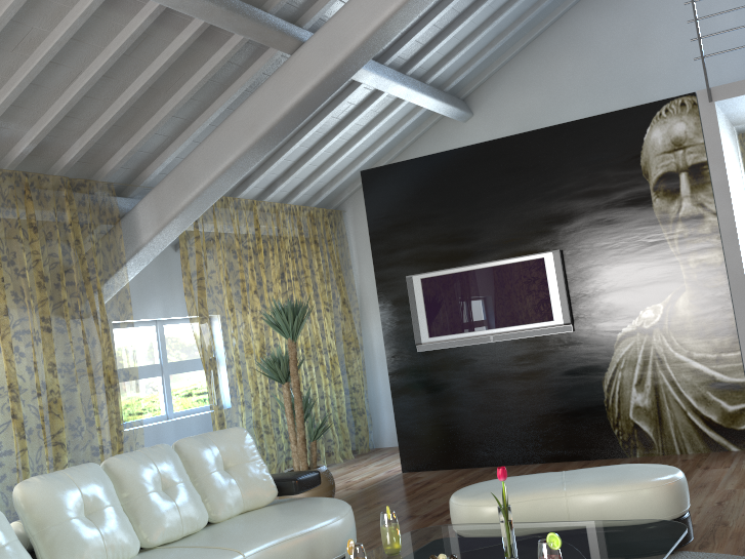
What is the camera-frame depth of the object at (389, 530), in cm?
354.5
